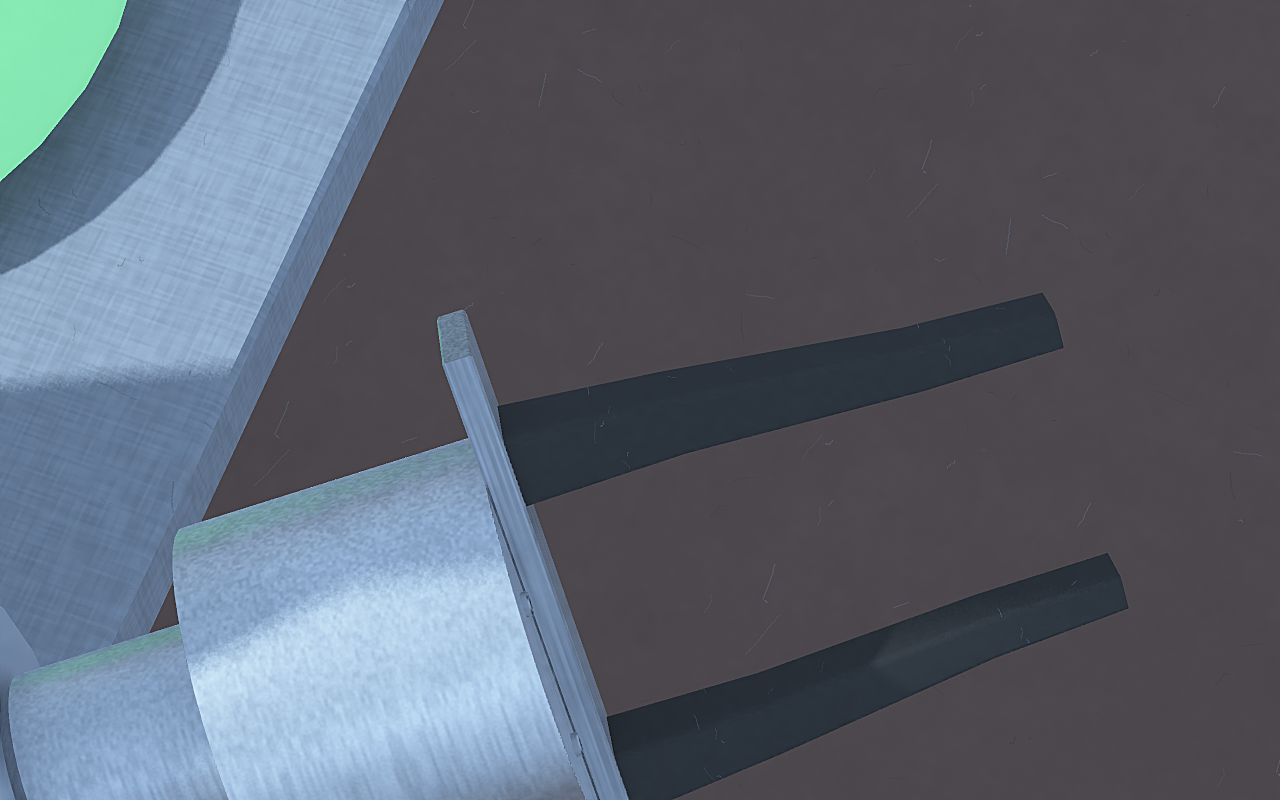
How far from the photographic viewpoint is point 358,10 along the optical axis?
831 mm

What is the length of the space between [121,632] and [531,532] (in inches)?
8.30

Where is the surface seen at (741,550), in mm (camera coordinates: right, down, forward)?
(61, 90, 1763)

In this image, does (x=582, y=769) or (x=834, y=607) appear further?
(x=834, y=607)

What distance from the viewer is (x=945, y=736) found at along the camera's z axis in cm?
171.3

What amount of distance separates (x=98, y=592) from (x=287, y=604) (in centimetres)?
20.1

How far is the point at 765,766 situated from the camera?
1.70m

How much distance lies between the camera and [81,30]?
2.637 feet

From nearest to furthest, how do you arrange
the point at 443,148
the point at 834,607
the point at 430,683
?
the point at 430,683, the point at 834,607, the point at 443,148

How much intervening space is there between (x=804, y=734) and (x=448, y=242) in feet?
4.15

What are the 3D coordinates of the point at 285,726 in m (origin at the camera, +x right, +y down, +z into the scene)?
(-0.067, 0.062, 0.560)

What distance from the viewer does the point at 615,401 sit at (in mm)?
577

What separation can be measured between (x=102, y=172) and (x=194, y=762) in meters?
0.27

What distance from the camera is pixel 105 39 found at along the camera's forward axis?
2.621 ft

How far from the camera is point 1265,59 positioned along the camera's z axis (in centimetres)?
191.9

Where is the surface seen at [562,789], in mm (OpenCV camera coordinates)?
(-15, 76, 573)

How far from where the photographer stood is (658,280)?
1843 mm

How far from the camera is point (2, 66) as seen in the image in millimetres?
808

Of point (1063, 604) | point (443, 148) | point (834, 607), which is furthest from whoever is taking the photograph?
point (443, 148)

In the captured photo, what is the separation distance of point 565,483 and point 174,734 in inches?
3.59

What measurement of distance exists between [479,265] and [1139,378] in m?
0.41

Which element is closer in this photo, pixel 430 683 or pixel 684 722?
pixel 430 683
